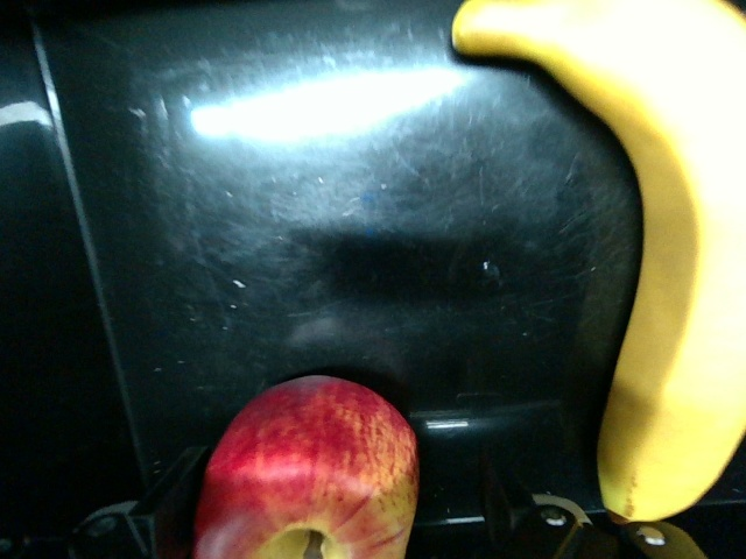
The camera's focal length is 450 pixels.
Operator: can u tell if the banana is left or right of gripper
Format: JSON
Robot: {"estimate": "right"}
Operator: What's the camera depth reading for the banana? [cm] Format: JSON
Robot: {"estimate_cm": 12.4}
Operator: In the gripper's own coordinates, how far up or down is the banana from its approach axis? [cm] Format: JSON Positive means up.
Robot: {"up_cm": 12.6}
